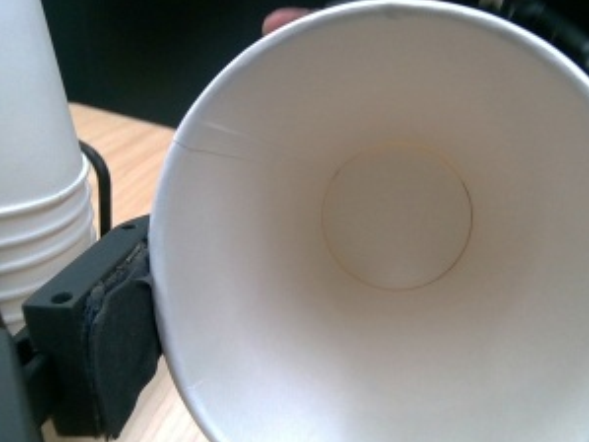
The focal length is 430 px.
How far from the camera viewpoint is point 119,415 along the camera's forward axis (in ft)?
0.209

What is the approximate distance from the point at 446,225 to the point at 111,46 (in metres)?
1.207

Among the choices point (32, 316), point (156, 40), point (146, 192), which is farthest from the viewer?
point (156, 40)

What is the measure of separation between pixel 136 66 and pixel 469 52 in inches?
46.59

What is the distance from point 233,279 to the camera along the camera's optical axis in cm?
8.2

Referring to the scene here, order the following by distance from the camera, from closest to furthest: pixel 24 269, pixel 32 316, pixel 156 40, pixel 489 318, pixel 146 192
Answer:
pixel 32 316 < pixel 489 318 < pixel 24 269 < pixel 146 192 < pixel 156 40

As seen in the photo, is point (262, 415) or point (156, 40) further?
point (156, 40)

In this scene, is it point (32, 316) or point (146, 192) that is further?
point (146, 192)

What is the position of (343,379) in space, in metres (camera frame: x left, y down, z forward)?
(-0.010, 0.032, 0.084)

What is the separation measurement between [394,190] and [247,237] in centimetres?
3.8

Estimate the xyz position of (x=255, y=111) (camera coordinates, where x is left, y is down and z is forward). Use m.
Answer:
(0.006, -0.018, 0.071)

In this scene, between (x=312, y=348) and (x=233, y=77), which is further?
(x=312, y=348)

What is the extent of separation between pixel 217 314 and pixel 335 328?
2.8 cm

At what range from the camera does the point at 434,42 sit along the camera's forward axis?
63mm

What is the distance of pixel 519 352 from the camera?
7.3 centimetres

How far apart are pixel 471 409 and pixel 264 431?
37 mm

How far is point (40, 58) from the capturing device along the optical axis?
18.4cm

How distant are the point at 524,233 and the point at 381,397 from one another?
41 mm

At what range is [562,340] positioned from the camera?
66 mm

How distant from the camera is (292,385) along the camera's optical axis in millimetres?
81

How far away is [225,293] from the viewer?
81 mm

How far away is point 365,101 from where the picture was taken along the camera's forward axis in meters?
0.078

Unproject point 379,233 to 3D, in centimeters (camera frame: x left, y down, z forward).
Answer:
(-2.2, 0.3, 10.8)
